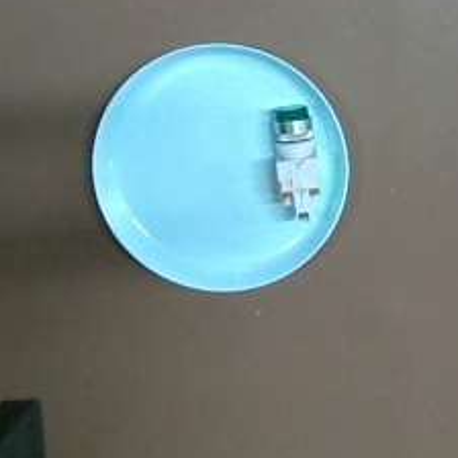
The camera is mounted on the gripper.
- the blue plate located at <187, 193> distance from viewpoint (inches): 23.0
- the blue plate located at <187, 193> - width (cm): 18.2
